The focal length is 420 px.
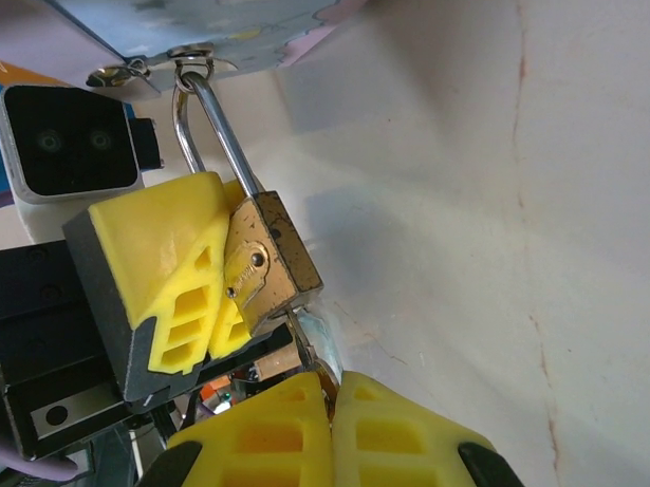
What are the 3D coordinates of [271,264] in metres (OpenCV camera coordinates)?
(-0.012, 0.005, 0.093)

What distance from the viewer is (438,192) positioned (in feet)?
0.341

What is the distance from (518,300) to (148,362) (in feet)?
0.320

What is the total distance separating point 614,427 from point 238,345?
0.108 meters

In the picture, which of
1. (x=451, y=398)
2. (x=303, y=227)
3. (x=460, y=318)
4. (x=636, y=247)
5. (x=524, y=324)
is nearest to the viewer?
(x=636, y=247)

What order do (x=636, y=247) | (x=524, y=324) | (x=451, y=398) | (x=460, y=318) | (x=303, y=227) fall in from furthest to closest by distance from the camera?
(x=303, y=227)
(x=451, y=398)
(x=460, y=318)
(x=524, y=324)
(x=636, y=247)

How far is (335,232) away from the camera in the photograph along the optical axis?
209 millimetres

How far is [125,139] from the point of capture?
178mm

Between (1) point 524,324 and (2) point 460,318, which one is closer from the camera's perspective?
(1) point 524,324

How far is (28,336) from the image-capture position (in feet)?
0.441

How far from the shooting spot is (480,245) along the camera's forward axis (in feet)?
0.306

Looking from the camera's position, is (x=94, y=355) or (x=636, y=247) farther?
(x=94, y=355)

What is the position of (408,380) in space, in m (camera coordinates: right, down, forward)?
(0.034, 0.056, 0.169)

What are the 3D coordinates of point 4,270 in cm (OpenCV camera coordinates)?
(-10.6, 0.9, 13.6)

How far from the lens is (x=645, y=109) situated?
5.1 cm

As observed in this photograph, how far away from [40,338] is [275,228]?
0.099 metres

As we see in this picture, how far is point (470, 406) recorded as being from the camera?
0.121m

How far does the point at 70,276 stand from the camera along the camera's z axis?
5.77 inches

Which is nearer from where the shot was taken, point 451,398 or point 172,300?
point 172,300

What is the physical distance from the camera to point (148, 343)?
11.0cm

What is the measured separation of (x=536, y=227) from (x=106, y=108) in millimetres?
172

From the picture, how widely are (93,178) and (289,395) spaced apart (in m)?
0.137

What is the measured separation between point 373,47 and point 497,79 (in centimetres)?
4.9
